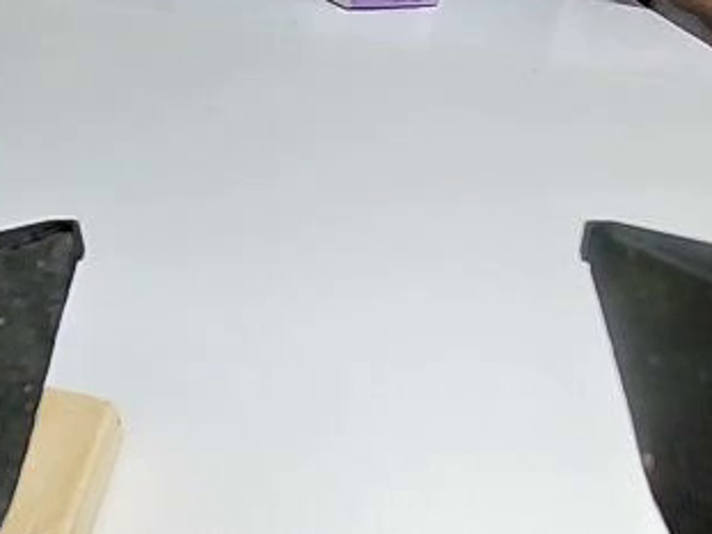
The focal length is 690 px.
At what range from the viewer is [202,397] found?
218 millimetres

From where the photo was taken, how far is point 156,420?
20.9 cm

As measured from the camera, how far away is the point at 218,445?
20.5cm

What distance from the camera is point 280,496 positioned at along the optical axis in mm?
196

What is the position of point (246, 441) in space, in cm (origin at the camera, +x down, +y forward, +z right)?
(5.0, 20.8, -3.2)

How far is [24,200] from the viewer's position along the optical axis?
0.937ft

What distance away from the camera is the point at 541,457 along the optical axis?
8.72 inches

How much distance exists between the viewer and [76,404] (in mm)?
189

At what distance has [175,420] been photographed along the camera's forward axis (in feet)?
0.69

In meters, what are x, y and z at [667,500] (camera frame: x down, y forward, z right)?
(0.026, 0.082, 0.035)

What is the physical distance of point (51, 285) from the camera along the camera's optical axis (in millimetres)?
93
